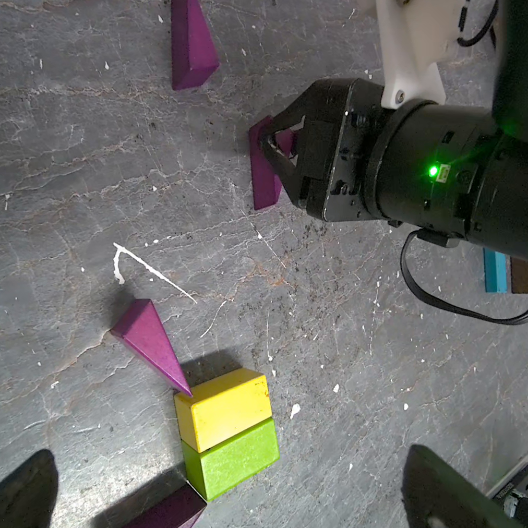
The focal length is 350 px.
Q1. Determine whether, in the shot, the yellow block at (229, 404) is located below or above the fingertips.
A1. The yellow block at (229, 404) appears above the fingertips in the shot.

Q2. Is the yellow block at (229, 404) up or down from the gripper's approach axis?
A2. You'd move down.

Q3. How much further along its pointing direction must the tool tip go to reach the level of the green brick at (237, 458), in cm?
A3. 9.2cm.

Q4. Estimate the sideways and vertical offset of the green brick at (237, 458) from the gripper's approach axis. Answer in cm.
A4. The gripper should go 0.4cm right and 11.8cm down.

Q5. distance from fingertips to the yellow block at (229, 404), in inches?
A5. 5.4in away.

